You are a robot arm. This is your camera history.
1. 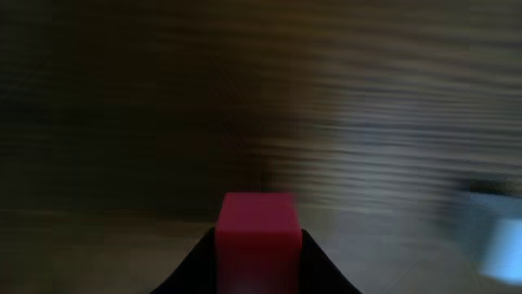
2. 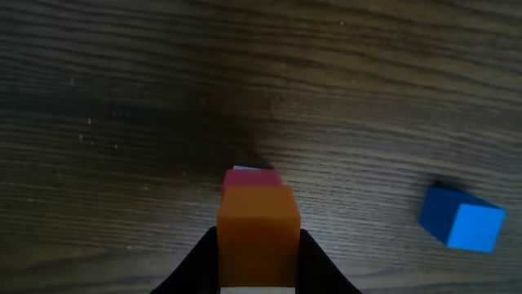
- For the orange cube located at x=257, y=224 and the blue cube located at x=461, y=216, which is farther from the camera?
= blue cube
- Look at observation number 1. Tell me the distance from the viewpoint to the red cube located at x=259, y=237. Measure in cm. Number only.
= 7.8
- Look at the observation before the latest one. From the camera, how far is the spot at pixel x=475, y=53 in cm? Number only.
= 10.5
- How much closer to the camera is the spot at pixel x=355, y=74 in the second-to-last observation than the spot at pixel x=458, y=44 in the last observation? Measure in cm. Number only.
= 4.2
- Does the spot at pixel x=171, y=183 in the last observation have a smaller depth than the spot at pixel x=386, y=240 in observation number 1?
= no
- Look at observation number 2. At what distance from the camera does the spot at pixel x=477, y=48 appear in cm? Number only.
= 14.9
